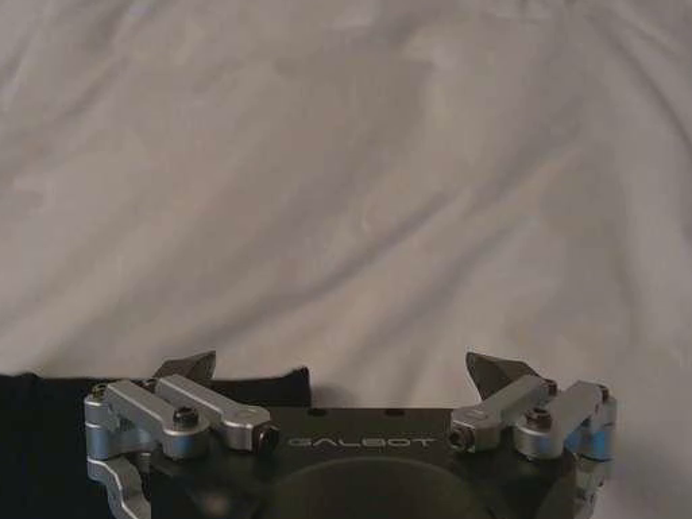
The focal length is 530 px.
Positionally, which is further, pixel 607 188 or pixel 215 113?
pixel 215 113

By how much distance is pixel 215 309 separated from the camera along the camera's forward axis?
296 mm

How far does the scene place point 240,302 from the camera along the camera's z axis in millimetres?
298

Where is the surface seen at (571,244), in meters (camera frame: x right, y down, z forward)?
(0.121, -0.008, 0.291)

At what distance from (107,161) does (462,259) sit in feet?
0.853

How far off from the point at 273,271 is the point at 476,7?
285mm

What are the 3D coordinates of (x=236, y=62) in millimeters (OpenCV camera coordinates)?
(-90, -163, 427)

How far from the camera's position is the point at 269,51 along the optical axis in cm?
42.7

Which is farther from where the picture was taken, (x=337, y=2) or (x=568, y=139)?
(x=337, y=2)

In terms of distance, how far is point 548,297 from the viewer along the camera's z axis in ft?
0.900

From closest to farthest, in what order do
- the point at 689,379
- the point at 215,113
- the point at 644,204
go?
the point at 689,379, the point at 644,204, the point at 215,113

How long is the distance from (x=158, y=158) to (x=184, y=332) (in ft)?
0.474

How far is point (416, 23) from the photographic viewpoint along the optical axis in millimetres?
427

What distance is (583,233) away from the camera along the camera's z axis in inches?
11.55

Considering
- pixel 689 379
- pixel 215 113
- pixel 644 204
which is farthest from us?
pixel 215 113

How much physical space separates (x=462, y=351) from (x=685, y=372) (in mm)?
96

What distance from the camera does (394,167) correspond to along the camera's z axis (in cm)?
34.3

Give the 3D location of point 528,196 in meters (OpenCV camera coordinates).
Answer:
(0.106, -0.037, 0.313)

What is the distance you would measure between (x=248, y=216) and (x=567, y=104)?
0.219 metres

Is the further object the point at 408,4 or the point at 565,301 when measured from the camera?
the point at 408,4

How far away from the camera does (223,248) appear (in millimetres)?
318

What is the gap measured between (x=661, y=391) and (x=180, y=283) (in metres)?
0.247

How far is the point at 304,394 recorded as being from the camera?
0.849 feet
